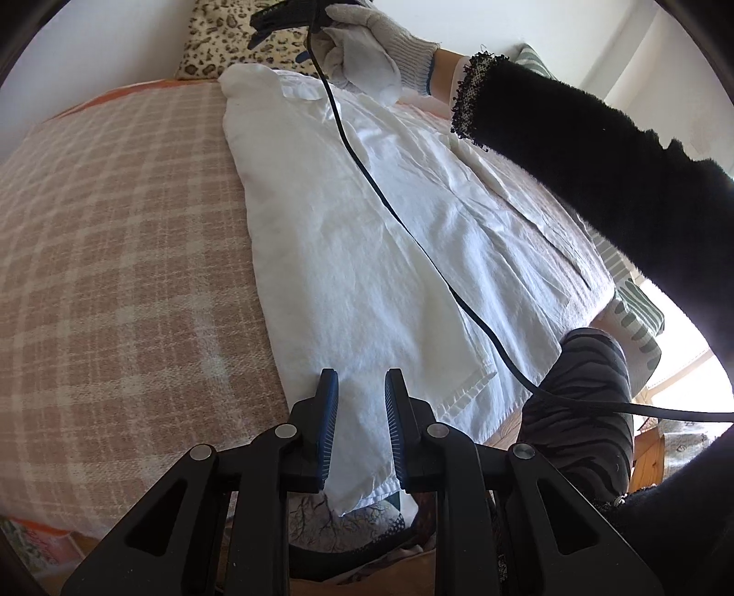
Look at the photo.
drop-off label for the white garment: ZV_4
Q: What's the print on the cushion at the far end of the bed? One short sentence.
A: It has a leopard-style spotted print.
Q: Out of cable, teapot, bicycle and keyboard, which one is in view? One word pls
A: Cable
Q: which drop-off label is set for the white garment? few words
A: Label ZV_4
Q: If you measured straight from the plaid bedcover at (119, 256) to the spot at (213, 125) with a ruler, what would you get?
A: I'd say 20.1 centimeters.
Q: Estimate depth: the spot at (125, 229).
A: Roughly 13.8 centimeters from the viewpoint.
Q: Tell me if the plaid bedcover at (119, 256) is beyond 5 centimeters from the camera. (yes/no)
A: yes
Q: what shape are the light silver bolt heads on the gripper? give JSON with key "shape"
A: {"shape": "round"}
